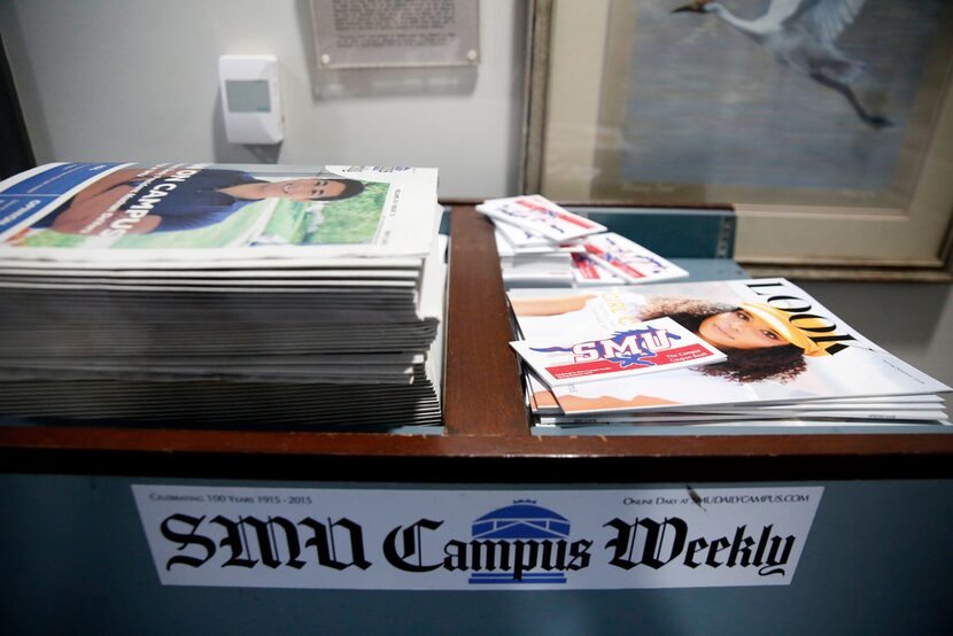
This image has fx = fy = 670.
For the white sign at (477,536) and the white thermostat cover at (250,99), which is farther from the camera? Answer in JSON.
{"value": "white thermostat cover"}
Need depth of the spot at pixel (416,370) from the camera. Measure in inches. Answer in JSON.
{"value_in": 17.0}
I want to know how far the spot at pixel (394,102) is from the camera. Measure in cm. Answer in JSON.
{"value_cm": 82.1}
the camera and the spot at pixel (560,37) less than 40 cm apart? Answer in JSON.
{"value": false}
